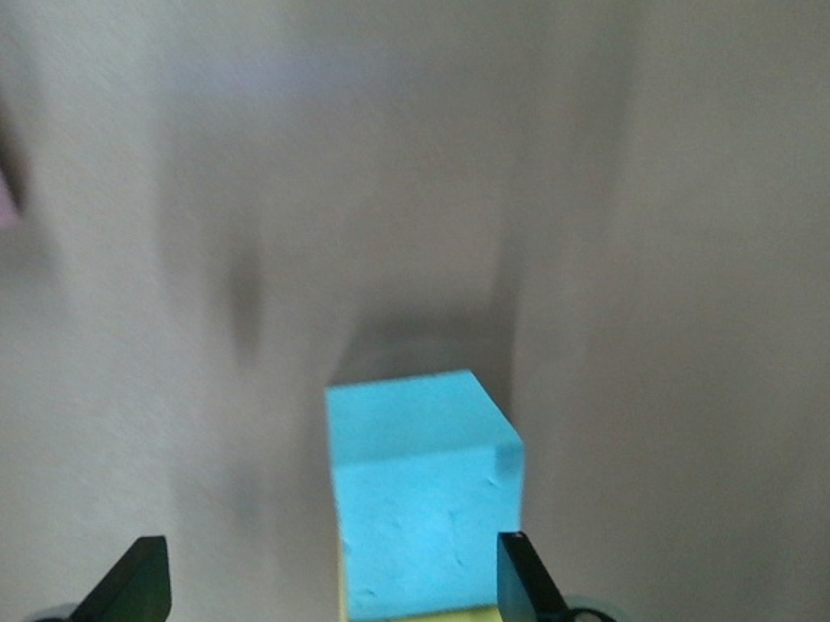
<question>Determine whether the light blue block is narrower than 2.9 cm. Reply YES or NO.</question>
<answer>NO</answer>
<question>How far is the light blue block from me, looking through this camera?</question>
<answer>16.5 cm</answer>
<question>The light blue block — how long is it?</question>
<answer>8.0 cm</answer>
